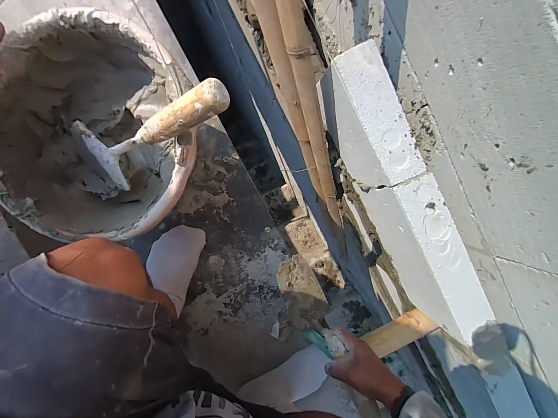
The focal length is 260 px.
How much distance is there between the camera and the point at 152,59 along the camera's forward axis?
1.142 feet

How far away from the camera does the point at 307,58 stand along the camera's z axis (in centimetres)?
42.6

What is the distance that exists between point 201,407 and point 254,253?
30.5cm

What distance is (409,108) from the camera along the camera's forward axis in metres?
0.504

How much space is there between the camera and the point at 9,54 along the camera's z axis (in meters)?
0.309

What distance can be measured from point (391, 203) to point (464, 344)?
316mm

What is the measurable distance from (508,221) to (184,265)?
1.885 ft

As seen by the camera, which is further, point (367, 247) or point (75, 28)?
point (367, 247)

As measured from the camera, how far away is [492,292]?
1.780 ft

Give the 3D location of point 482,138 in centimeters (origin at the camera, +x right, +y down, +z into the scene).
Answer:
(30.7, -10.7, 38.7)

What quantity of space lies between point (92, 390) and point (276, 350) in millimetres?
470

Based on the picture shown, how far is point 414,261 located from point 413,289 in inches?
5.43

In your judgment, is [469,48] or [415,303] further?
[415,303]

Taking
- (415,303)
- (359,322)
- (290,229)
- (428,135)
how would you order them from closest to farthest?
(428,135) < (415,303) < (359,322) < (290,229)

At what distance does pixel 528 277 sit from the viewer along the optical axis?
43.7 centimetres

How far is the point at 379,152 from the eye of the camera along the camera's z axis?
450 millimetres

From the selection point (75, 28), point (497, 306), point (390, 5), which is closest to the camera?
point (75, 28)

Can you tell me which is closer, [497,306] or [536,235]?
[536,235]

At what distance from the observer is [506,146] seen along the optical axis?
0.360m

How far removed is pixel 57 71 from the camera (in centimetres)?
35.6

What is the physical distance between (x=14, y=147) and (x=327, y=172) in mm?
589

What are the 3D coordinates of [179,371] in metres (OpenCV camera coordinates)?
(-0.109, 0.178, 0.281)

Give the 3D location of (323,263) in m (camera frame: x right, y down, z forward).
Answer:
(0.279, 0.347, 1.622)
